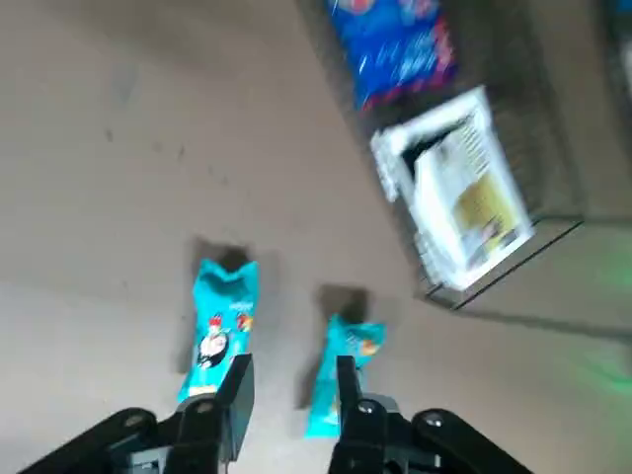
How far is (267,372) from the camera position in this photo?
1.189 ft

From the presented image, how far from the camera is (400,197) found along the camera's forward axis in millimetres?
353

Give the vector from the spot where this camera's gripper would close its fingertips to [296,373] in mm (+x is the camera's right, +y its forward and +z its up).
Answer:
(-11, 216, -77)

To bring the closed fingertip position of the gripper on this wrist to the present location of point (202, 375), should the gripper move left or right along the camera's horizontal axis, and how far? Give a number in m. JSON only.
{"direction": "left", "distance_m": 0.083}

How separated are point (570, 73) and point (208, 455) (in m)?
0.523

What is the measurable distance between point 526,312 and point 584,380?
141 mm

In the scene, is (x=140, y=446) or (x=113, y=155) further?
(x=113, y=155)

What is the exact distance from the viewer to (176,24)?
31.0 centimetres

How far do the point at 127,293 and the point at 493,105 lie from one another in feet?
1.323

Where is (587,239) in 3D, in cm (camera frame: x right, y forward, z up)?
(33.0, 46.4, -0.1)

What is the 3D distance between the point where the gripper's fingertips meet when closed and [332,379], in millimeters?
213

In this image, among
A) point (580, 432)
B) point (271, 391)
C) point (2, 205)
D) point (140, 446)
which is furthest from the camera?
point (580, 432)

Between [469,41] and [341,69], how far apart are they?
0.152m

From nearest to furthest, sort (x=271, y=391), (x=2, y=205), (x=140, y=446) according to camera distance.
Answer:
(x=140, y=446)
(x=2, y=205)
(x=271, y=391)

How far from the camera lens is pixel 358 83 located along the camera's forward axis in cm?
31.5

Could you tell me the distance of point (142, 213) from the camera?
1.040 ft

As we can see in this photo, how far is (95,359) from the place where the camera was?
317 mm

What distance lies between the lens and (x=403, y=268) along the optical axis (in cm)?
39.3

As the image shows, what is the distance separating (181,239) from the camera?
328 mm

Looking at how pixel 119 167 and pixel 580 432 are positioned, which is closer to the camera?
pixel 119 167

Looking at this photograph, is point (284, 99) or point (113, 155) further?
point (284, 99)

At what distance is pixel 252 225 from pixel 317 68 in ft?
0.506

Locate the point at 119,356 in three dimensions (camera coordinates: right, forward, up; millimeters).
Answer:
(-168, 322, -101)

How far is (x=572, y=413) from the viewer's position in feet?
1.595

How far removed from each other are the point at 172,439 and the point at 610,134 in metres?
0.561

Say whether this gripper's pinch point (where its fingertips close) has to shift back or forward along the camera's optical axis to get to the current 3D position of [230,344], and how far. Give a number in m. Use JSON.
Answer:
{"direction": "forward", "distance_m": 0.154}

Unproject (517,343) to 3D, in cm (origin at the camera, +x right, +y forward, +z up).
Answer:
(23.7, 44.8, -12.3)
